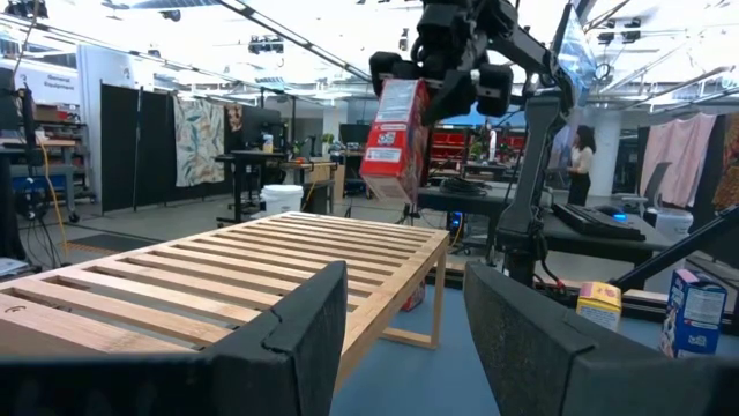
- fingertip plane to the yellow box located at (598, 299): 25.4 centimetres
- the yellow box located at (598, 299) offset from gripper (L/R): Right 23.7 centimetres
